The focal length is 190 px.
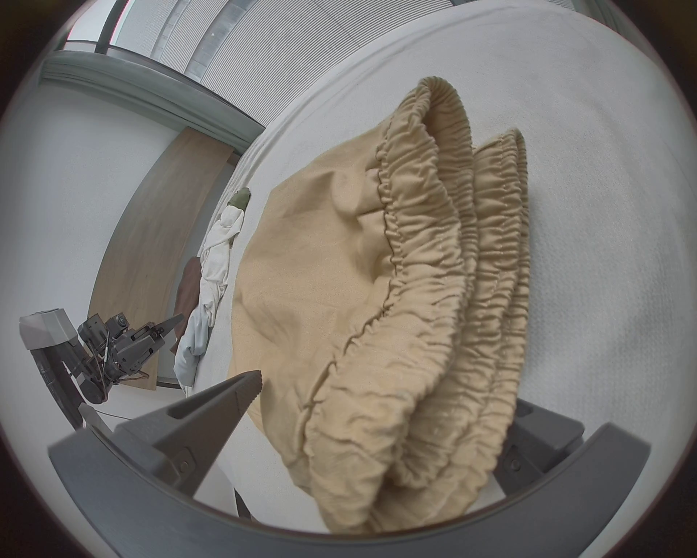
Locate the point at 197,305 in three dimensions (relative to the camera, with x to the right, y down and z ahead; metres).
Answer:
(-0.391, 0.066, 0.410)

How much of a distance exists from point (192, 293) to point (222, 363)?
27.4 cm

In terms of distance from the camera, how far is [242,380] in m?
0.075

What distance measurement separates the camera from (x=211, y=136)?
0.895 m

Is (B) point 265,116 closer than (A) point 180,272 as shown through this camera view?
No

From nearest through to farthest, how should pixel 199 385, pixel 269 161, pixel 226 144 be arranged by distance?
1. pixel 199 385
2. pixel 269 161
3. pixel 226 144

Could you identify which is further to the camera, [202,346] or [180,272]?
[180,272]

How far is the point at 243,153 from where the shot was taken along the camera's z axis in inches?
42.13

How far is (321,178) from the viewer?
0.133 metres

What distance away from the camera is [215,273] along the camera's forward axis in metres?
0.355

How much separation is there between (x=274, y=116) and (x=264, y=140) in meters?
0.506

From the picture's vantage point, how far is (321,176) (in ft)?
0.436

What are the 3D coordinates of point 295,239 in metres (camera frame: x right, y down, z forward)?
(-0.042, -0.033, 0.149)

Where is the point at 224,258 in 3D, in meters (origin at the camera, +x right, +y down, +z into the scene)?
(-0.266, -0.046, 0.364)

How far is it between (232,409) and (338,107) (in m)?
0.414

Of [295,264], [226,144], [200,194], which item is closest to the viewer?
[295,264]

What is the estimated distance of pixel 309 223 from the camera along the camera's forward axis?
0.472 feet

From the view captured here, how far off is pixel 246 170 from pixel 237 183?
71 millimetres

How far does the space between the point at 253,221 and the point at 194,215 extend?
84.2 cm

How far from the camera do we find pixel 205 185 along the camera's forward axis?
879 mm

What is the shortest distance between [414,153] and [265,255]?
0.143m

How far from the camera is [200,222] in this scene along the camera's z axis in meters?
0.856

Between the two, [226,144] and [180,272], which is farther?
[226,144]
